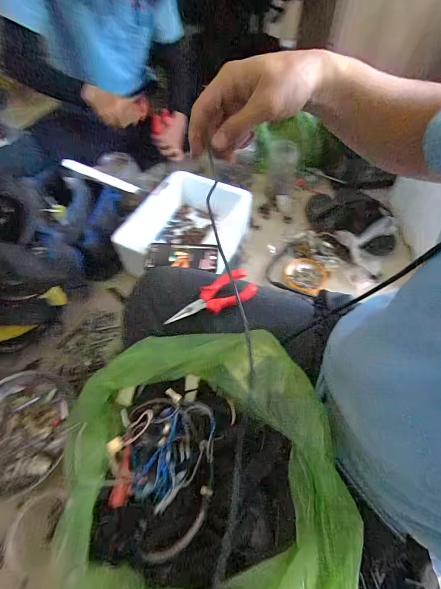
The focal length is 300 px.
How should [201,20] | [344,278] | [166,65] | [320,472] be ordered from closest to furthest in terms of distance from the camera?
[320,472] < [344,278] < [201,20] < [166,65]

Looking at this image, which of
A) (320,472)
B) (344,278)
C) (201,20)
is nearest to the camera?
(320,472)

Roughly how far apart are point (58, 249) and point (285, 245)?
569 mm

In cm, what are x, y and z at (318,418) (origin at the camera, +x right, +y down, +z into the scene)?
(11.8, 14.9, 36.1)

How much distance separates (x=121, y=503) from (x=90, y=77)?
3.919 ft

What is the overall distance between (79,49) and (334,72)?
0.950m

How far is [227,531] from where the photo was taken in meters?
0.341

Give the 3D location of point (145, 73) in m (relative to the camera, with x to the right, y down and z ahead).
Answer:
(-0.258, -0.763, 1.040)

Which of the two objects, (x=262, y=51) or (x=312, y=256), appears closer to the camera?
(x=312, y=256)

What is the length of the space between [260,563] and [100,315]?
1.921 ft

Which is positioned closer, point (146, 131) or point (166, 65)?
point (146, 131)

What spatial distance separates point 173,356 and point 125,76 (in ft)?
3.380

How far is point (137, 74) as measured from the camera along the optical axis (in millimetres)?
1019

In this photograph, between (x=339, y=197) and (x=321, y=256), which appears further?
(x=339, y=197)

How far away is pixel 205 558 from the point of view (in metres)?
0.327

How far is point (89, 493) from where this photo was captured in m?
0.378

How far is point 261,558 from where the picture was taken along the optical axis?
31.7 centimetres

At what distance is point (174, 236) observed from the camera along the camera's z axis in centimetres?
83.8

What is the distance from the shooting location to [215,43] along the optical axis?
1067mm

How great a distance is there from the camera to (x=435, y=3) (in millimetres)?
1021

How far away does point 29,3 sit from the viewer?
802 millimetres

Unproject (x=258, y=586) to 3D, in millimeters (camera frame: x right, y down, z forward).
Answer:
(38, 291, 300)

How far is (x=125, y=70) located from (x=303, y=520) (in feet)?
4.128
